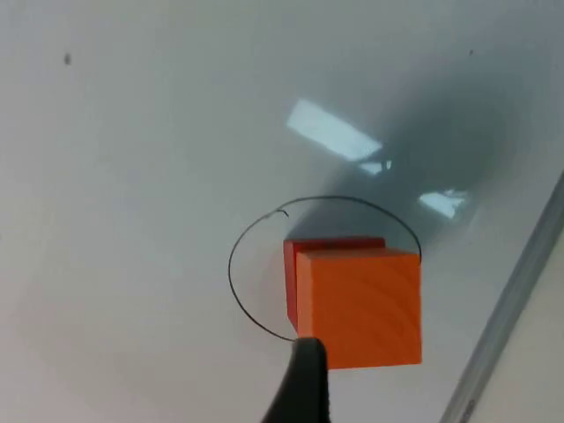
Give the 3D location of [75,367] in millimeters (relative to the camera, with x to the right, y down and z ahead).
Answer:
(-128, 89, 334)

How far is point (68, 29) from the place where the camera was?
0.32 metres

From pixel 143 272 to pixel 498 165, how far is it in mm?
232

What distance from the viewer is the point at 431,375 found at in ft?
1.14

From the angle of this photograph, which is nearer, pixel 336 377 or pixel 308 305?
pixel 308 305

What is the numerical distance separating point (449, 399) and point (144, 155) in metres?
0.25

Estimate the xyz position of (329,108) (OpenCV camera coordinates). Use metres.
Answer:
(0.027, -0.070, 0.334)

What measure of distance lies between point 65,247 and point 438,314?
23.5 centimetres

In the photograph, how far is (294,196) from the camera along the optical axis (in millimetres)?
336

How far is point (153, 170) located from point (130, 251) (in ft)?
0.17

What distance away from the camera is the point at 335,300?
238 mm

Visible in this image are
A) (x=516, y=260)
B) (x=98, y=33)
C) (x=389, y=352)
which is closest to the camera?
(x=389, y=352)

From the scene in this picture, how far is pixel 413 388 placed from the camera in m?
0.35

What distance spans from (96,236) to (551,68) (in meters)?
0.30

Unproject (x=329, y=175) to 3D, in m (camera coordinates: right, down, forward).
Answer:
(0.027, -0.028, 0.337)

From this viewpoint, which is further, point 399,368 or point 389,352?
point 399,368

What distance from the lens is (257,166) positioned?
0.33m

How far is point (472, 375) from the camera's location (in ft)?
1.15

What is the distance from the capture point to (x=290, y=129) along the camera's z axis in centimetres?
33.4

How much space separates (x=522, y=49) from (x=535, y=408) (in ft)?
0.76

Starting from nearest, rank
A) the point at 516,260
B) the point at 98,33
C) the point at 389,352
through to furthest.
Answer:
the point at 389,352
the point at 98,33
the point at 516,260

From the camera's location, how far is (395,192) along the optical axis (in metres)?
0.34

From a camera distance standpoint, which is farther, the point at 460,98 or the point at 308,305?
the point at 460,98
